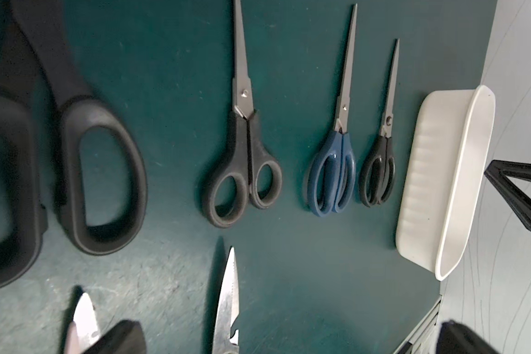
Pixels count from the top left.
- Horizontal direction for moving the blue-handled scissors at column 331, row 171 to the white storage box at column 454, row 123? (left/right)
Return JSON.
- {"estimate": "right"}
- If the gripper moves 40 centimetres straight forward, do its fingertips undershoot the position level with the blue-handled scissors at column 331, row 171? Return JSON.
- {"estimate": false}
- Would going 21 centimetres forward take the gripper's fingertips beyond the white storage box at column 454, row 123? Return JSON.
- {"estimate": false}
